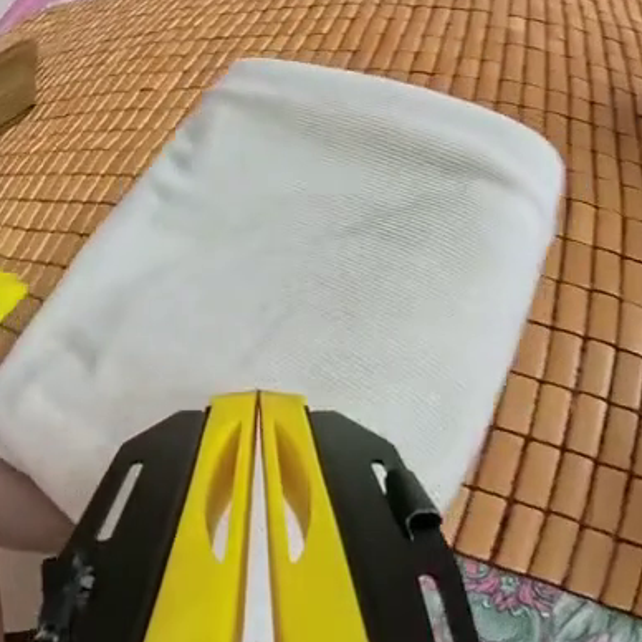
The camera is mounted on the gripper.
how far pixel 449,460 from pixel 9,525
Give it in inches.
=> approximately 20.0in
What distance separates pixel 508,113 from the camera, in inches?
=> approximately 16.0in
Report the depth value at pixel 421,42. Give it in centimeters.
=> approximately 49.5cm
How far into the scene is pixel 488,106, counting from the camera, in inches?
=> approximately 16.5in
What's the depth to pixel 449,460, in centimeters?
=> approximately 22.0cm
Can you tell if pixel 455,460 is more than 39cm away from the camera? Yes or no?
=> no
